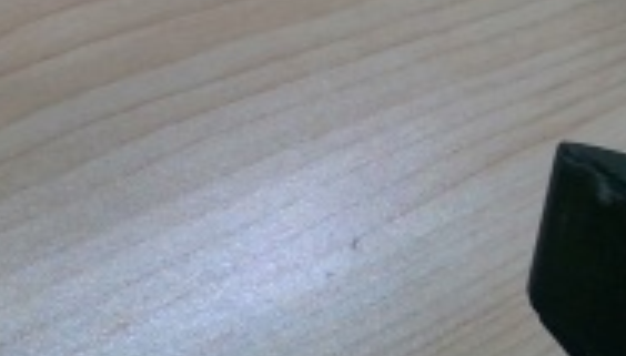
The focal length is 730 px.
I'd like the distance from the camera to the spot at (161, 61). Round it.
16 cm

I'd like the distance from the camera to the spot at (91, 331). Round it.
12 cm

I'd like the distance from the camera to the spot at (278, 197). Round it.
15 cm

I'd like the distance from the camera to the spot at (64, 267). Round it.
12 cm

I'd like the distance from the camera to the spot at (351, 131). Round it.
16 cm

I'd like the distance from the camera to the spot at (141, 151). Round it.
14 cm

